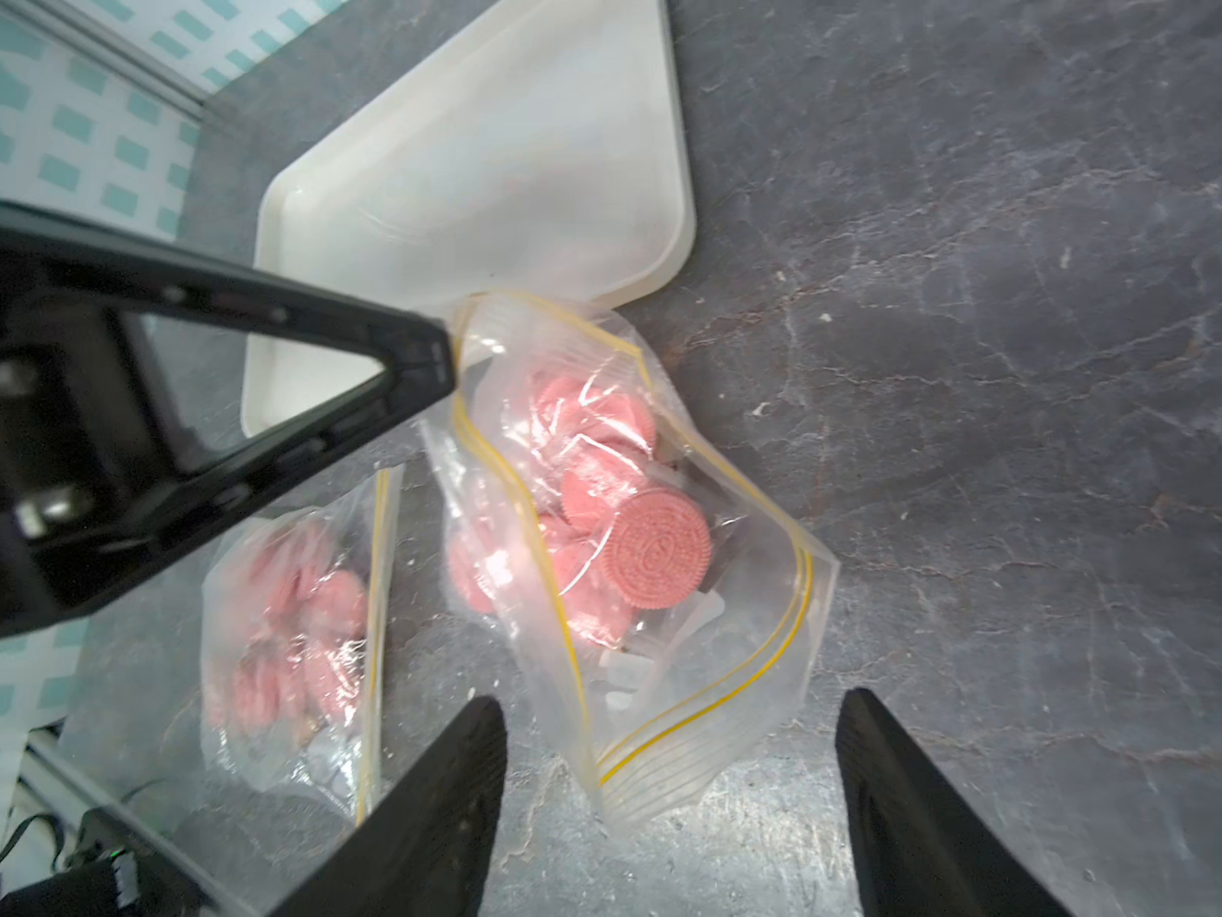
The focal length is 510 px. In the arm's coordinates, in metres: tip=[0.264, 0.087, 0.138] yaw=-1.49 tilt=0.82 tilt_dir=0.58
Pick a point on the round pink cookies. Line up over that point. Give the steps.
Round pink cookies: at (660, 558)
Spot straight below the gripper: (809, 654)
Error right in the picture ≈ -0.034 m
Error up in the picture ≈ 0.032 m
Picture right, in the arm's axes = (cos(yaw), sin(yaw)) = (cos(-1.49), sin(-1.49)) = (0.081, -0.997)
Picture up, in the arm's axes = (-sin(yaw), cos(yaw)) = (0.997, 0.081)
Move = error right * picture right + error up * picture up = -0.034 * (0.081, -0.997) + 0.032 * (0.997, 0.081) = (0.029, 0.036) m
Goal = tip + move = (0.264, 0.087) + (0.029, 0.036) = (0.293, 0.123) m
Distance to move = sqrt(0.029^2 + 0.036^2) = 0.046 m
Lined up to begin with (within 0.02 m)? 0.046 >= 0.02, so no
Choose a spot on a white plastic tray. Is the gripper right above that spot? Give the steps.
White plastic tray: at (497, 160)
Spot straight below the gripper: (809, 654)
Error right in the picture ≈ -0.194 m
Error up in the picture ≈ 0.283 m
Picture right, in the arm's axes = (cos(yaw), sin(yaw)) = (cos(-1.49), sin(-1.49)) = (0.081, -0.997)
Picture up, in the arm's axes = (-sin(yaw), cos(yaw)) = (0.997, 0.081)
Move = error right * picture right + error up * picture up = -0.194 * (0.081, -0.997) + 0.283 * (0.997, 0.081) = (0.266, 0.216) m
Goal = tip + move = (0.264, 0.087) + (0.266, 0.216) = (0.530, 0.303) m
Distance to move = sqrt(0.266^2 + 0.216^2) = 0.343 m
Lined up (within 0.02 m)? 0.343 >= 0.02, so no
